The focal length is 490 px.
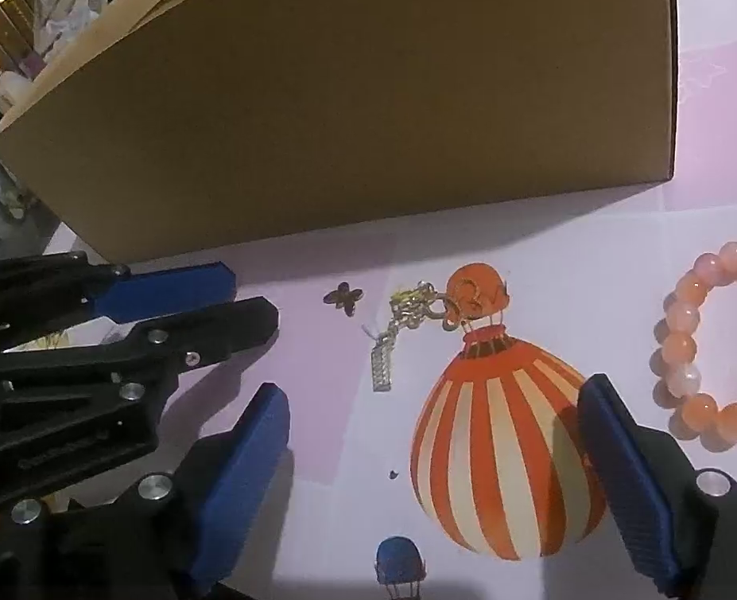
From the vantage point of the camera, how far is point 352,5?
4.32 inches

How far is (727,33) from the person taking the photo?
15.7cm

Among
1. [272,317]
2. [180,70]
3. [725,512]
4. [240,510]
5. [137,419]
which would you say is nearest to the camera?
[725,512]

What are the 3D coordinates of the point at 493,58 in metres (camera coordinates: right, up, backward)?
(0.033, 0.065, -0.118)

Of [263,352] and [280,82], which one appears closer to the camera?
[280,82]

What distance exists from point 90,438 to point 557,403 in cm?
12.0

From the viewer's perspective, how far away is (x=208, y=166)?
17.7 cm

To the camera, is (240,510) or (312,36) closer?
(240,510)

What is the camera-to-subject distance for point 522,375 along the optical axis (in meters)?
0.135

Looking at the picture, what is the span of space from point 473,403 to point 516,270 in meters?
0.047

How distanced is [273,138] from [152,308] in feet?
0.263

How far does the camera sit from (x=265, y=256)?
212 millimetres

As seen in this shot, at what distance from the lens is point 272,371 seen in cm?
17.8

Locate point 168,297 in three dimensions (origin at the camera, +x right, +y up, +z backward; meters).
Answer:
(-0.079, 0.000, -0.181)

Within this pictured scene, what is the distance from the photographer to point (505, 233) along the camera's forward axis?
0.164 meters

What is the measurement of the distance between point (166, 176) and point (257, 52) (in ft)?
0.264

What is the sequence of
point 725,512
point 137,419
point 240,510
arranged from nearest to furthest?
1. point 725,512
2. point 240,510
3. point 137,419

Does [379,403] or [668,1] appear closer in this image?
[668,1]

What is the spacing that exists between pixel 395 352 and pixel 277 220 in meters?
0.081

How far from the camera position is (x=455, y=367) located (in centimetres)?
14.7

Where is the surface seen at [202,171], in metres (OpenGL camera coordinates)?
(-0.066, 0.049, -0.180)

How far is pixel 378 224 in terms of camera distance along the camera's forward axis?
192 millimetres

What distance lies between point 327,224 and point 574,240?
0.325 feet
